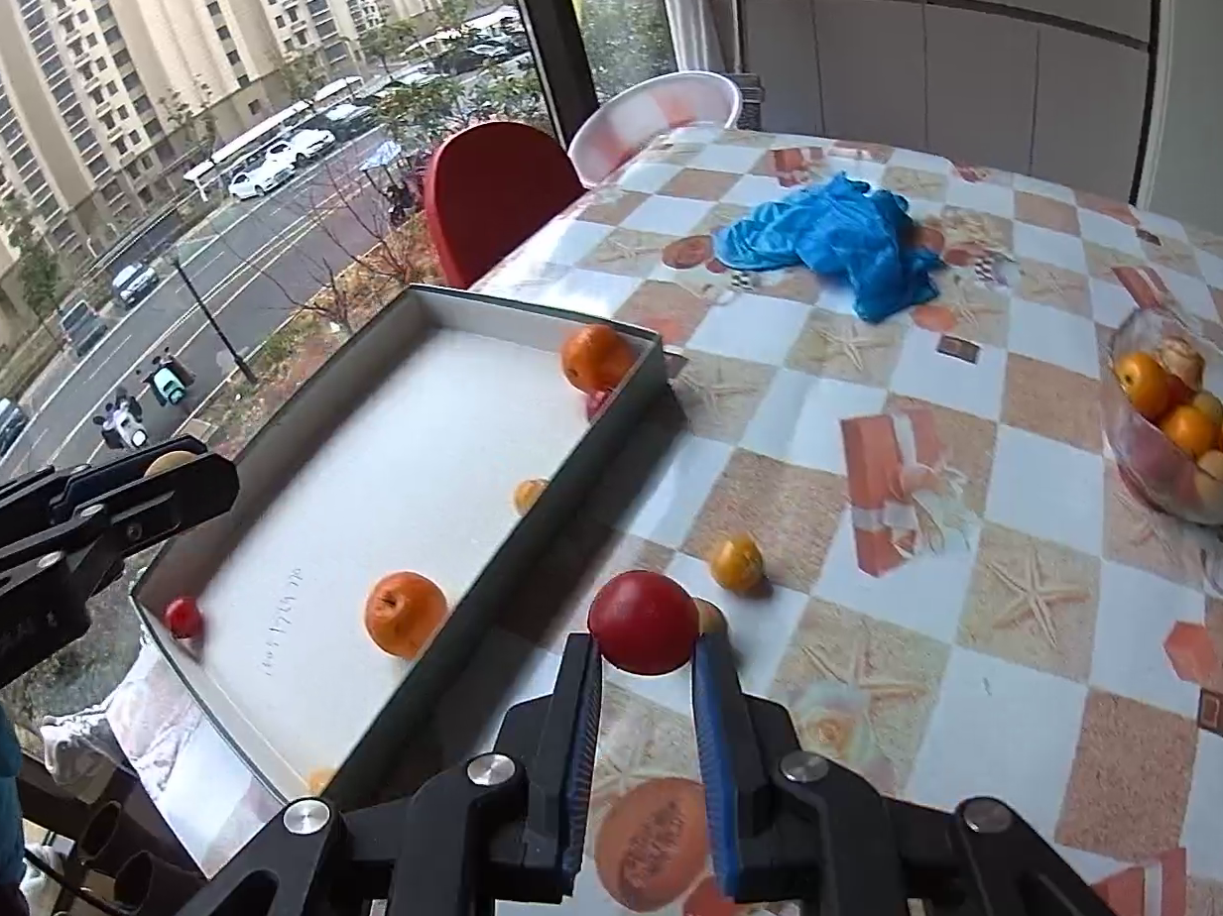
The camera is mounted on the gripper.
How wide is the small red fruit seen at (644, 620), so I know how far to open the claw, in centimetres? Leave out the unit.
2.2
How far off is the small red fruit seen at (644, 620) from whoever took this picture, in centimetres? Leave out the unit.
11.6
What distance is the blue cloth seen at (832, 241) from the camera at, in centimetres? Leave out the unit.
35.9
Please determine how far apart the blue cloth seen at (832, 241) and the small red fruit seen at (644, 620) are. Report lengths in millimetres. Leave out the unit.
333
